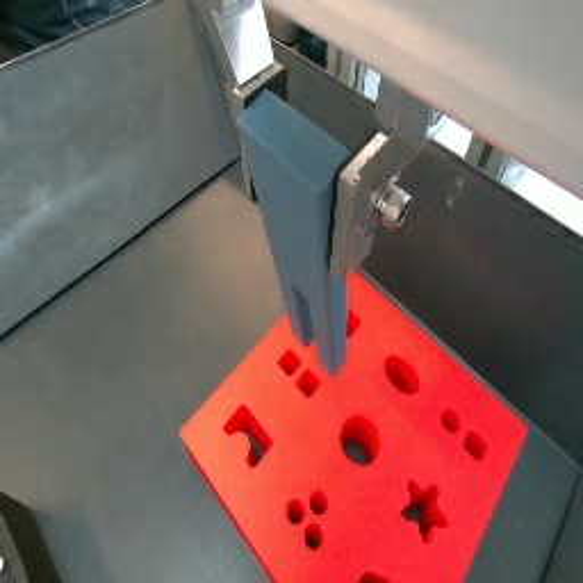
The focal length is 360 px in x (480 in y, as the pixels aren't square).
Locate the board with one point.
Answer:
(247, 376)

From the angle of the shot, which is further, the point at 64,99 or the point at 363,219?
the point at 64,99

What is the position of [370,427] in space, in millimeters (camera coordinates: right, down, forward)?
(80, 96, 333)

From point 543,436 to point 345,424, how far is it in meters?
0.221

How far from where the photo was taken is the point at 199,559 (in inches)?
12.52

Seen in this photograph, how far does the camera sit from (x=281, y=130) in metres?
0.117

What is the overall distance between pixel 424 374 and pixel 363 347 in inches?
2.46

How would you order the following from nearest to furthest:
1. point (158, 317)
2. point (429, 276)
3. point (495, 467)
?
point (495, 467) < point (429, 276) < point (158, 317)

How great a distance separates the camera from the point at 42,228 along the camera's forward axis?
443 mm

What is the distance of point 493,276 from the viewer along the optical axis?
0.352 m

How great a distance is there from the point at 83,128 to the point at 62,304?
17.8 cm

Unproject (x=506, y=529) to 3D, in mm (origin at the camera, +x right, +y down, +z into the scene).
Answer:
(208, 168, 330)

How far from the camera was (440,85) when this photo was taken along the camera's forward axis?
69 mm

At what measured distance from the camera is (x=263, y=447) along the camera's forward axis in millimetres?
356

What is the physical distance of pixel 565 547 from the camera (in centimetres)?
31.2

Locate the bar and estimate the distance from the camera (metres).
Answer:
(301, 231), 0.131 metres

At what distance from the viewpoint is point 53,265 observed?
447 millimetres

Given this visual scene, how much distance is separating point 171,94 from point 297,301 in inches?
17.46

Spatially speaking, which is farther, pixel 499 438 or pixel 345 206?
pixel 499 438
